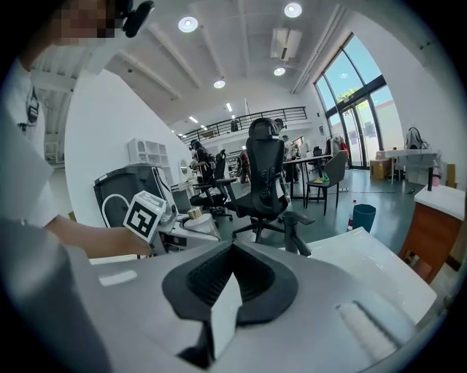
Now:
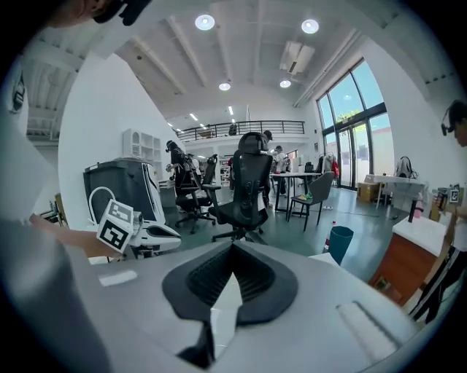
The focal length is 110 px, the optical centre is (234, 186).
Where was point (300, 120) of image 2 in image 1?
[300, 106]
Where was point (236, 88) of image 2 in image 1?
[230, 84]
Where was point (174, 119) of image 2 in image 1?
[174, 125]
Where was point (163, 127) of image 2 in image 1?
[166, 133]
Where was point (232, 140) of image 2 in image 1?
[235, 136]
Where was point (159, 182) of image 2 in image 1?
[170, 186]
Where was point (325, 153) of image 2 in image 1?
[331, 135]
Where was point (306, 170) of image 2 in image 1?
[315, 155]
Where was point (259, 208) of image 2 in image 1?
[278, 196]
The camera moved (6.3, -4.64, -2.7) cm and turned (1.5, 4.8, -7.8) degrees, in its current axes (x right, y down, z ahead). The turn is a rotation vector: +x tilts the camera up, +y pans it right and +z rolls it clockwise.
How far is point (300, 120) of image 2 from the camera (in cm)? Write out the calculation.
Same point in image 1: (300, 106)
Lens distortion: too large to triangulate
Depth: about 499.3 cm
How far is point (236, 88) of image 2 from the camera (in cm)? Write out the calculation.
Same point in image 1: (230, 84)
Lens distortion: too large to triangulate
Depth: about 447.0 cm
